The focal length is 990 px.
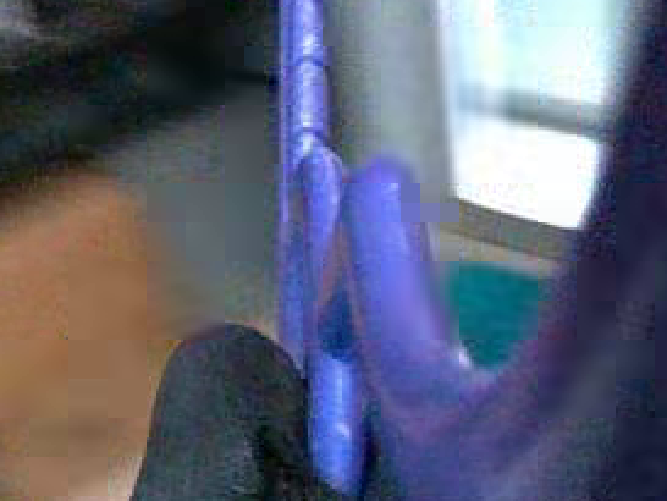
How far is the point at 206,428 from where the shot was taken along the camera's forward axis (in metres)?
0.072

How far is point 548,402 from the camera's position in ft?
0.217

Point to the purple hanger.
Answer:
(304, 204)

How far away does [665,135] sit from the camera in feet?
0.197

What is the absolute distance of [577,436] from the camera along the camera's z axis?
65 millimetres

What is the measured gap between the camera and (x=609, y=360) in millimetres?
63

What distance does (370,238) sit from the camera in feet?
0.274

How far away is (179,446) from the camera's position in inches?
2.81
